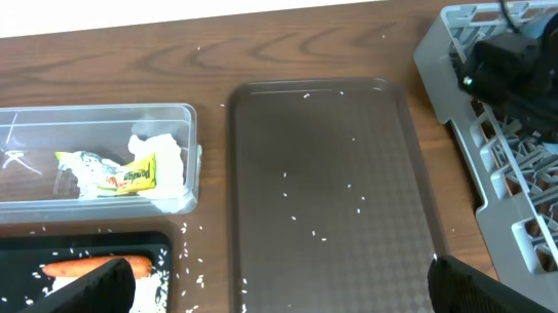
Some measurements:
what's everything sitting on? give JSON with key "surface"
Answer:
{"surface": "wood-grain tabletop"}
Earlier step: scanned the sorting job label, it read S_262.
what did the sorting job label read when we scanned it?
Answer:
The sorting job label read S_262.
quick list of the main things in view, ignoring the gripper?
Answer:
trays, clear bin, slotted basket, wrapper, tissue, carrot
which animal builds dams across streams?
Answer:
the beaver
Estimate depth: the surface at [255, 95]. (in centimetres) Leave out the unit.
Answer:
56.4
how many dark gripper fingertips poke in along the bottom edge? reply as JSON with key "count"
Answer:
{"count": 2}
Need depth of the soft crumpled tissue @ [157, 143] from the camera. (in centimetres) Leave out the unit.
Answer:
48.4
